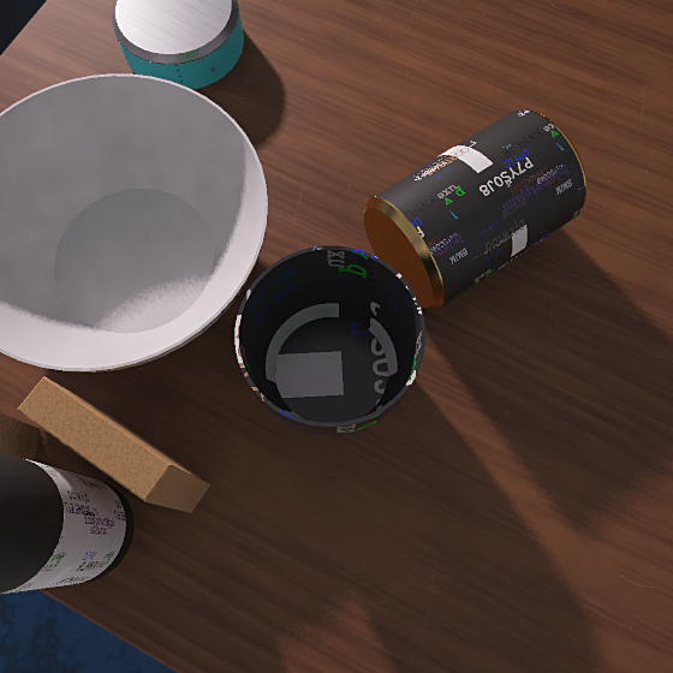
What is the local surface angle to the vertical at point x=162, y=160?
41°
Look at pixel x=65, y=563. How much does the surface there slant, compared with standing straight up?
0°
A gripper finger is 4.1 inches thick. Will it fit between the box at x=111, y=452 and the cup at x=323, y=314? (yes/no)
No
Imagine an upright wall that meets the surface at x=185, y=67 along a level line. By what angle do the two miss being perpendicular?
88°
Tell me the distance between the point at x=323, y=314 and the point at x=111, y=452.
6.1 inches
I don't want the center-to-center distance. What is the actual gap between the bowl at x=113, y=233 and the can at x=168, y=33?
1.9 inches
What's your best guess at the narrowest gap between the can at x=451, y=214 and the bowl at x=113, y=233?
2.2 inches
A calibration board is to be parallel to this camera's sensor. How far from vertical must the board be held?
72°
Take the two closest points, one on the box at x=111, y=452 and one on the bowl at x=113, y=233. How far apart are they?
0.4 inches
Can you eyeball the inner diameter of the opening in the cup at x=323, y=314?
3.5 inches
